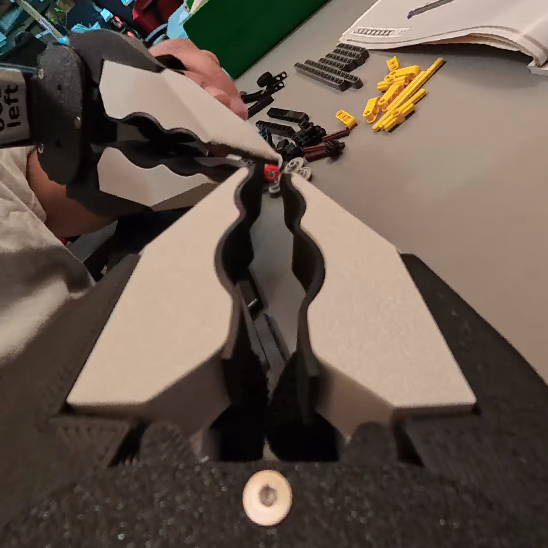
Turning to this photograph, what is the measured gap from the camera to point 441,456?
0.202ft

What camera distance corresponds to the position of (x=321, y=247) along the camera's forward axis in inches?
3.80

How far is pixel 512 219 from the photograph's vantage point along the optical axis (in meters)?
0.184

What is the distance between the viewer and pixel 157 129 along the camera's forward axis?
19.6cm

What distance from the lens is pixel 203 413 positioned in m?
0.075

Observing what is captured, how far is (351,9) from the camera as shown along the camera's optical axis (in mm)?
433

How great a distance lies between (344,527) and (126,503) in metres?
0.026

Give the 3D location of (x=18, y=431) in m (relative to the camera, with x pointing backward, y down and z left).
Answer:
(-0.065, 0.022, 0.038)

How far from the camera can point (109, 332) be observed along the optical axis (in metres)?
0.078

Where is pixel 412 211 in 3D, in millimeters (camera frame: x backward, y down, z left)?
(-223, -37, -78)

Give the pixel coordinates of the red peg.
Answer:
[269, 170]

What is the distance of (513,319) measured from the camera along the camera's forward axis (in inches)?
6.42
